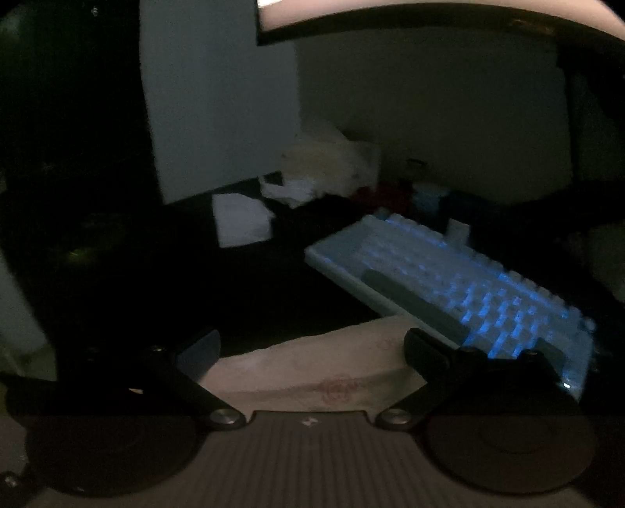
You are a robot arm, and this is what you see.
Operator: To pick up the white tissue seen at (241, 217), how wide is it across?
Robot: 7.8 cm
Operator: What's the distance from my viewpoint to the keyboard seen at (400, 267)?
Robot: 29.4 cm
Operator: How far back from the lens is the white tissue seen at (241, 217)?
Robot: 38.7 cm
